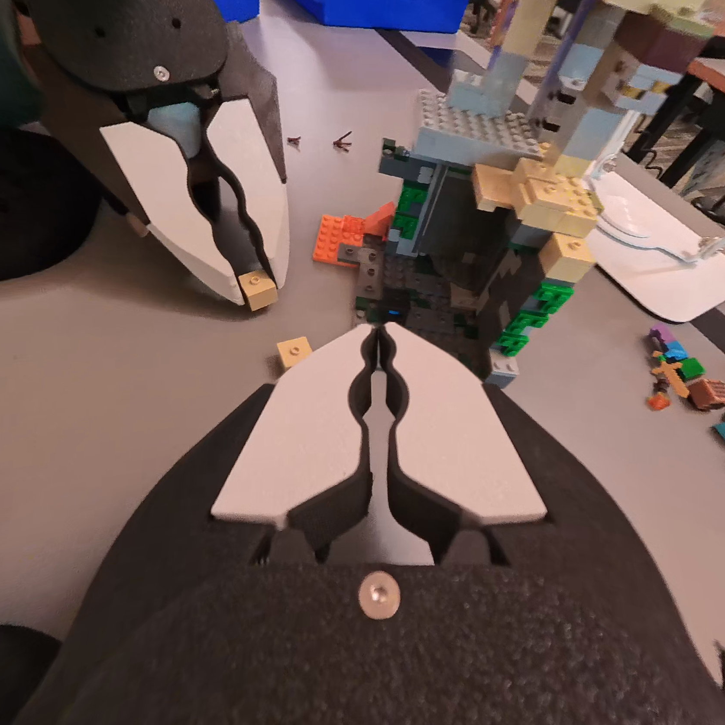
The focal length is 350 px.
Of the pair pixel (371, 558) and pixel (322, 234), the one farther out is pixel (322, 234).
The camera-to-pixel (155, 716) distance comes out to 4.2 centimeters.
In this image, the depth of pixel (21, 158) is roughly 22.1 centimeters.
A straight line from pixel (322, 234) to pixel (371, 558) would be 20.5 centimeters long.
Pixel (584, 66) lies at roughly 16.2 centimeters from the camera.
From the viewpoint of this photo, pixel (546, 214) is 14.5 centimeters away.
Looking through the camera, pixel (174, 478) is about 7.3 centimeters away.
